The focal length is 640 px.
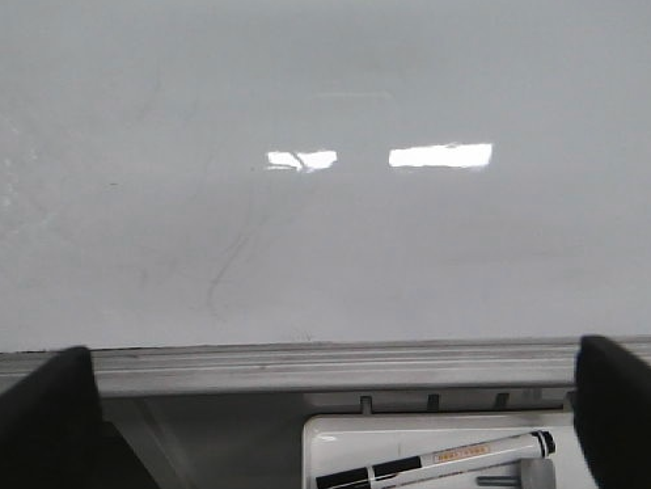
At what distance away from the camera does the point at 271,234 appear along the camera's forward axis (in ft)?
0.845

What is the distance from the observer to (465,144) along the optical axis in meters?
0.245

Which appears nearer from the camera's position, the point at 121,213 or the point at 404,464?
the point at 121,213

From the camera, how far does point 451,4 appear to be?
0.233 meters

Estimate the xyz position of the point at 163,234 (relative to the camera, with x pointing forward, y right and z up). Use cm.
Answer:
(26.0, -6.5, 0.4)

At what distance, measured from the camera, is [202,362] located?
26.9 centimetres

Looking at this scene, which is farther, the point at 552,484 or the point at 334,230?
the point at 552,484

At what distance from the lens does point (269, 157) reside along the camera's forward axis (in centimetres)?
25.1

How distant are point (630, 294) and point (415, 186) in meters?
0.095

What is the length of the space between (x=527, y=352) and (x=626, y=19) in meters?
0.132

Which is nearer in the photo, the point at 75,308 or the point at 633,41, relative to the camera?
the point at 633,41

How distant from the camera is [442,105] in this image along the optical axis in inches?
9.52

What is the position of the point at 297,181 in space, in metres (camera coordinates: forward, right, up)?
(0.252, -0.011, 0.025)

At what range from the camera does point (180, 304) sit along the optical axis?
267 mm

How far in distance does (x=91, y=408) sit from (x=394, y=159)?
16.4 cm

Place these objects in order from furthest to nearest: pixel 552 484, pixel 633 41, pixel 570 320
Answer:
pixel 552 484 → pixel 570 320 → pixel 633 41

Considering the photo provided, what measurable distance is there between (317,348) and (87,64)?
0.471 feet

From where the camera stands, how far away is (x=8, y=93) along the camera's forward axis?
0.824 feet

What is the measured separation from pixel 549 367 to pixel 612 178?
0.258 ft

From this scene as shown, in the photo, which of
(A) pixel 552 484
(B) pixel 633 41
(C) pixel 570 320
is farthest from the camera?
(A) pixel 552 484

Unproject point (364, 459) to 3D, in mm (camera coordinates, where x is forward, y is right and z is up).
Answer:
(392, 24, -128)

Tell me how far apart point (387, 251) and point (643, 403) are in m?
0.166

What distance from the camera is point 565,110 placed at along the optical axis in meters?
0.239
